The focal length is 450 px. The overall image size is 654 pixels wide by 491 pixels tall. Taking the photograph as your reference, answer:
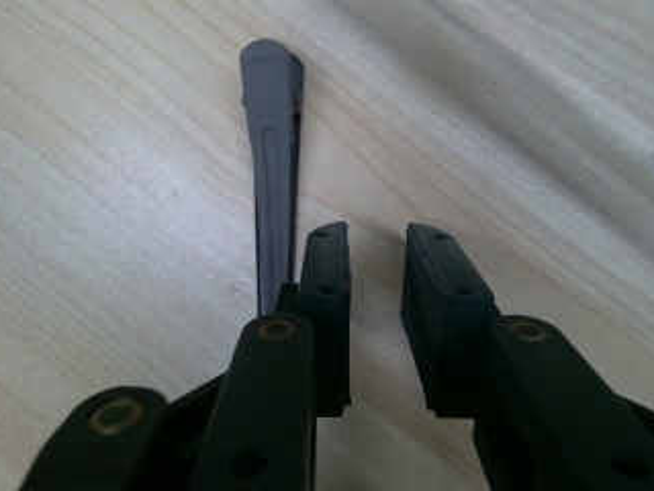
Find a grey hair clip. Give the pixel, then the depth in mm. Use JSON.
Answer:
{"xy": [270, 154], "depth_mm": 109}

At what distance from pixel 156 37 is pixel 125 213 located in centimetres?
4.8

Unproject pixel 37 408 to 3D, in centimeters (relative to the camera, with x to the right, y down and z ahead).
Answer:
(-8.3, 4.6, 12.9)

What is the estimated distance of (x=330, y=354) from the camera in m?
0.076

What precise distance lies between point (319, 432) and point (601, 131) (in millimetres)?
104

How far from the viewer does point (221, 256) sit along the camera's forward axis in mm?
119

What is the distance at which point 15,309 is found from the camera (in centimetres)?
12.8

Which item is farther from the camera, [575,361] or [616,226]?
[616,226]

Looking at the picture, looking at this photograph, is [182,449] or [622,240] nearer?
[182,449]

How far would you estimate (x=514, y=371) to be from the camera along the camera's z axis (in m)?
0.061

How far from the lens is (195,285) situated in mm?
120

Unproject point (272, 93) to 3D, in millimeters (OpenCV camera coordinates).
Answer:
(-12, -35, 103)

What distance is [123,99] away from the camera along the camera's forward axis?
0.121 meters

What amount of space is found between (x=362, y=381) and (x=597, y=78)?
0.311 feet

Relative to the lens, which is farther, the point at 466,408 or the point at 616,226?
the point at 616,226

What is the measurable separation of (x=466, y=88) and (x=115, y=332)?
113mm

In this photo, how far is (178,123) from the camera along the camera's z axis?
11.9cm

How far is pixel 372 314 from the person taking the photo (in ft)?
0.375
